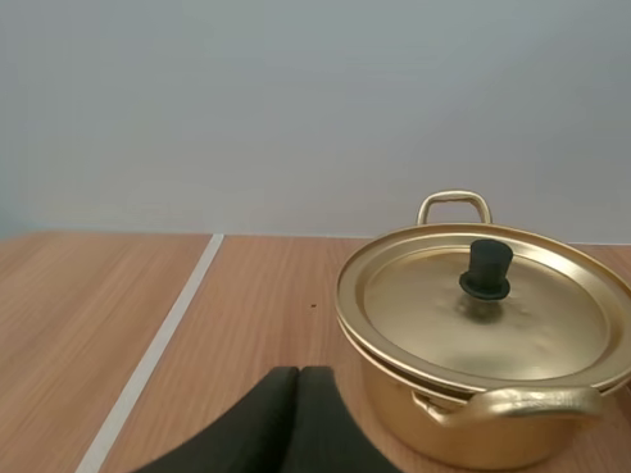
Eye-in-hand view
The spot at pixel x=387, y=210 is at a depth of 48.3 cm.
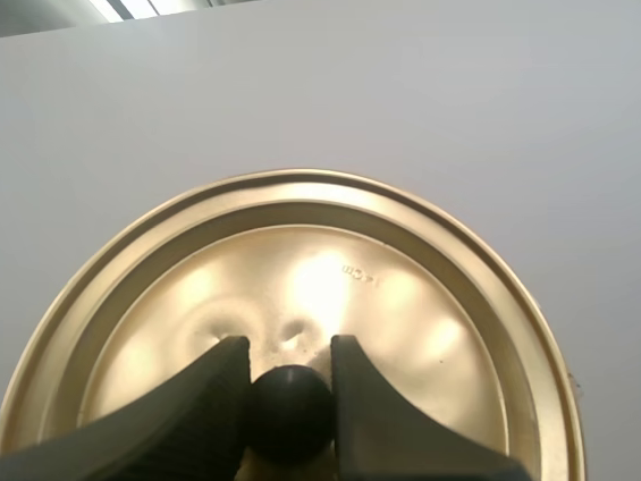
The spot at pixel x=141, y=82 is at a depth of 42.5 cm.
